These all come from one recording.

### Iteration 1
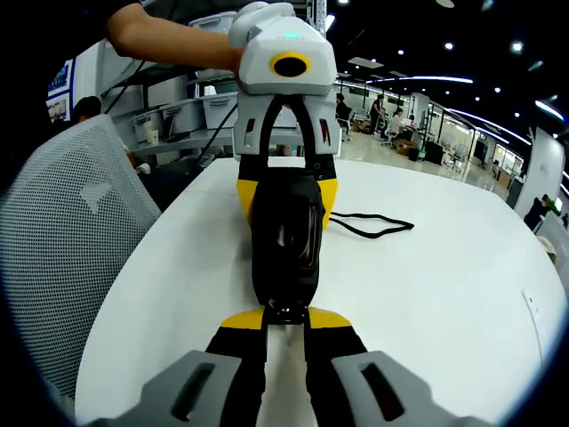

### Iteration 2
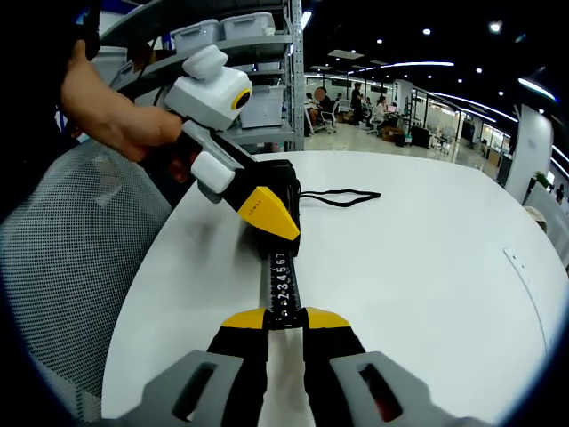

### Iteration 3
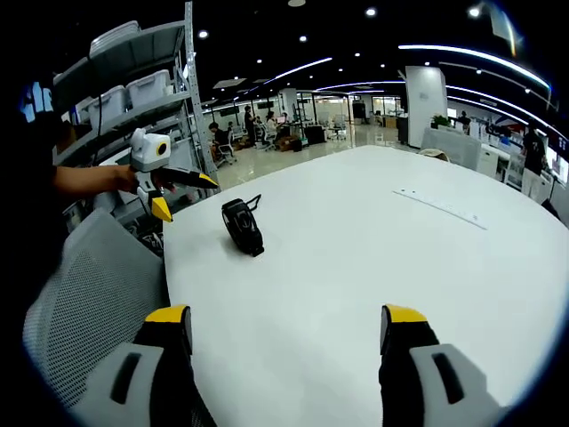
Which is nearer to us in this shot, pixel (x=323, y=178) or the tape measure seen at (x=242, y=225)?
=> the tape measure seen at (x=242, y=225)
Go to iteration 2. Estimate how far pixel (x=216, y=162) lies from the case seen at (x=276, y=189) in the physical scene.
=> about 6.1 cm
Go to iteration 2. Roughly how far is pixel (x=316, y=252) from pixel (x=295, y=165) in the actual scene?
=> about 26.5 cm
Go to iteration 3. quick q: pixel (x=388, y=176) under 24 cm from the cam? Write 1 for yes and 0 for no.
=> 0
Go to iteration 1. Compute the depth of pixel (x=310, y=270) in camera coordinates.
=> about 10.4 cm
